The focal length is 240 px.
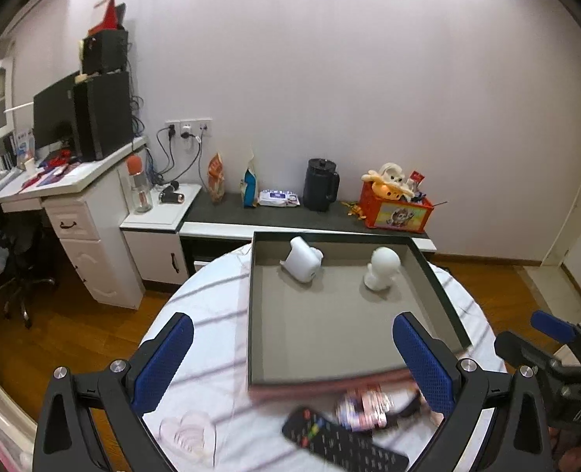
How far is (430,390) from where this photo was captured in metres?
0.063

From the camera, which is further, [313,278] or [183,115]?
[183,115]

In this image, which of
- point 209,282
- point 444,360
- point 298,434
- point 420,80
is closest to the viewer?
point 444,360

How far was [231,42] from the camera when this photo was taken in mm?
777

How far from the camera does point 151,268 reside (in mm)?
1036

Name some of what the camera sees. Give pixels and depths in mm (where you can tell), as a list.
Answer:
- black remote (344,445): 170 mm
- orange toy box (395,210): 1025 mm
- small colourful pack (365,408): 195 mm
- white desk (93,173): 647 mm
- shallow dark-rimmed tray (257,307)
- black jug (320,185): 1054 mm

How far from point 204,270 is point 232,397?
210mm

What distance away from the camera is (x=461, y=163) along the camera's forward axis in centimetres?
110.9

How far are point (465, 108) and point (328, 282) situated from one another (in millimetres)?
1299

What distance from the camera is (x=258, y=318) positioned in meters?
0.306

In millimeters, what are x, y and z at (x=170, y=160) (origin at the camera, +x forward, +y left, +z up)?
(1090, 616, 396)

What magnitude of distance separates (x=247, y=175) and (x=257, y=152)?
169 millimetres

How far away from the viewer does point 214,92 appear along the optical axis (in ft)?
3.009

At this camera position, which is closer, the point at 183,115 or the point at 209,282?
the point at 209,282

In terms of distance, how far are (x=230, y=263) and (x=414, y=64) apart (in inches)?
46.58

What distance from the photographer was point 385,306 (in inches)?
13.36

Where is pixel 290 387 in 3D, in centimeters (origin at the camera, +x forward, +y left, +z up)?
(20.1, 0.0, -14.7)

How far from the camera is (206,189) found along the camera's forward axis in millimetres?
1203
